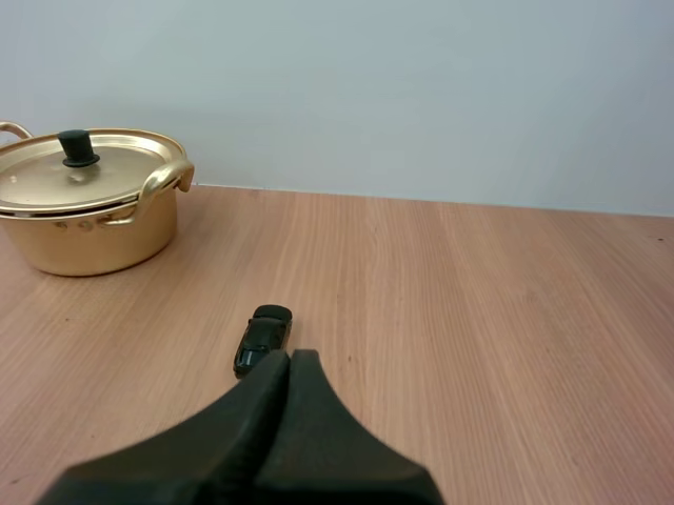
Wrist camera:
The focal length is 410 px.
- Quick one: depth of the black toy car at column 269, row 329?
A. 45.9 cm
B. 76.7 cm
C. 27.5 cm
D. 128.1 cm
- C. 27.5 cm
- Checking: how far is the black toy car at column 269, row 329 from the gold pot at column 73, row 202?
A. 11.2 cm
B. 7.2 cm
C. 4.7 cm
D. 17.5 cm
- D. 17.5 cm
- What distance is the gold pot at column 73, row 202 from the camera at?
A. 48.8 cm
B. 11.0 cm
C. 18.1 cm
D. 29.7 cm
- D. 29.7 cm
